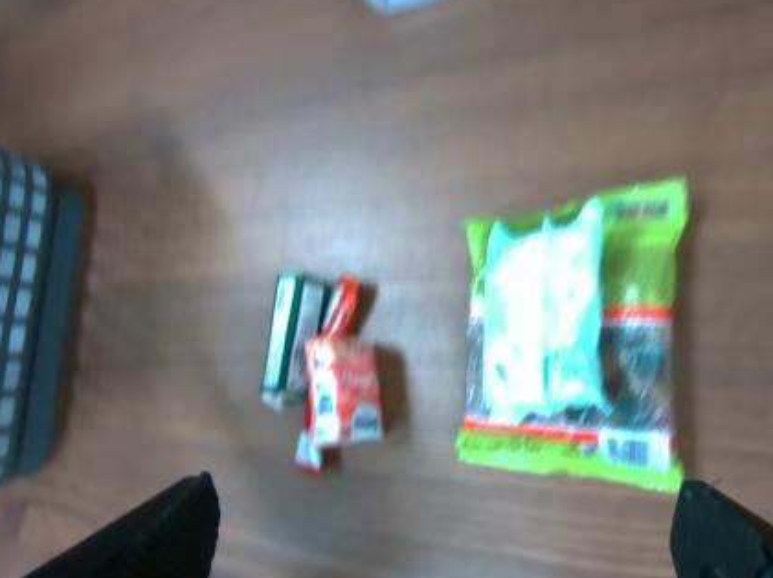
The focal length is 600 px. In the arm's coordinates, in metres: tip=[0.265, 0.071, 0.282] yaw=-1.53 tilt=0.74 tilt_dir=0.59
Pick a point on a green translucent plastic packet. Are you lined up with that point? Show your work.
Green translucent plastic packet: pixel (606, 443)
Spot straight below the gripper: (650, 430)
Error right in the image ~ -0.025 m
Error up in the image ~ -0.008 m
Image right, in the arm's axes = (cos(yaw), sin(yaw)) = (cos(-1.53), sin(-1.53)) = (0.041, -0.999)
Image up, in the arm's axes = (-sin(yaw), cos(yaw)) = (0.999, 0.041)
Move = error right * image right + error up * image up = -0.025 * (0.041, -0.999) + (-0.008) * (0.999, 0.041) = (-0.009, 0.025) m
Goal = tip + move = (0.265, 0.071) + (-0.009, 0.025) = (0.256, 0.096) m
Length of the move = sqrt((-0.009)**2 + 0.025**2) = 0.027 m
Lined up (within 0.02 m)? 0.027 >= 0.02, so no
